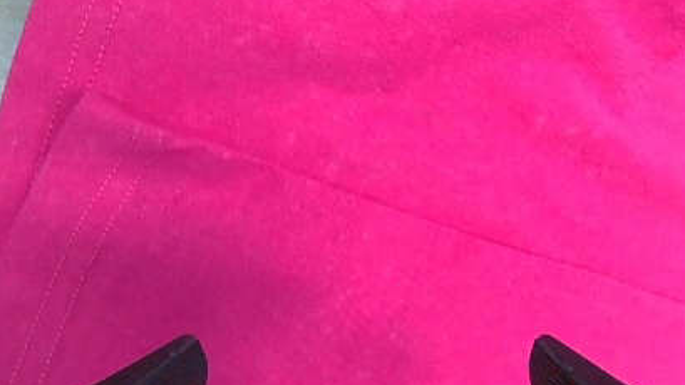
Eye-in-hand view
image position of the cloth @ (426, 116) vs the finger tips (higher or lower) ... higher
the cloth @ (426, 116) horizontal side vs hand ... right
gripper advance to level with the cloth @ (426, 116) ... 10 cm
